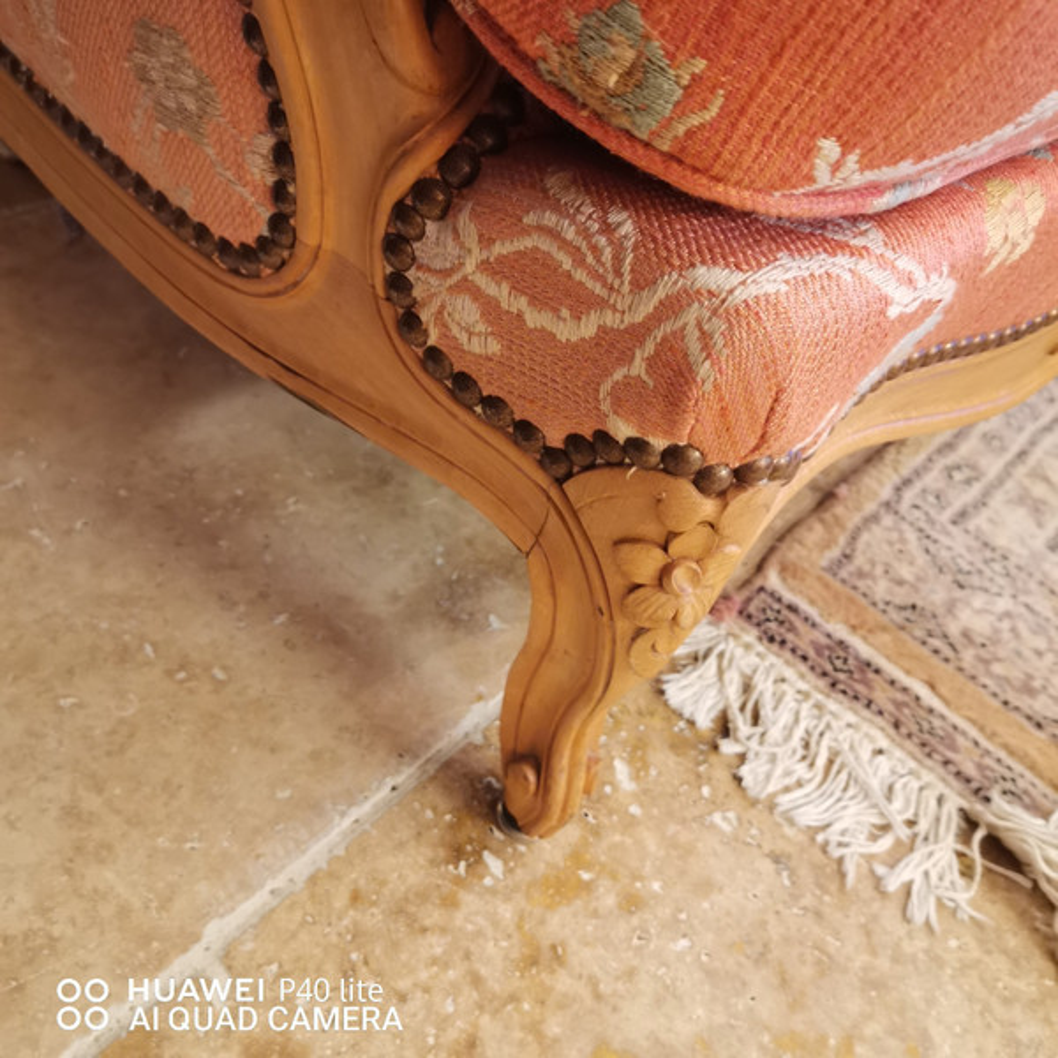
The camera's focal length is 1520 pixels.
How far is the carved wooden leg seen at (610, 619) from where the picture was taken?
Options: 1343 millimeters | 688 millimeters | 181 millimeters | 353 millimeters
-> 688 millimeters
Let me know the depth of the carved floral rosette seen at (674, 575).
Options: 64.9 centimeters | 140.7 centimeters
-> 64.9 centimeters
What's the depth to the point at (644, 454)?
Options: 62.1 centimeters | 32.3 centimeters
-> 62.1 centimeters
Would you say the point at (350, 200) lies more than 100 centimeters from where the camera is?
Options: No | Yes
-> No
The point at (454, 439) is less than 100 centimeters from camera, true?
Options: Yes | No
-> Yes
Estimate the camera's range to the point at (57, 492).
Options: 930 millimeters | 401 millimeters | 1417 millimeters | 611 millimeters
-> 930 millimeters
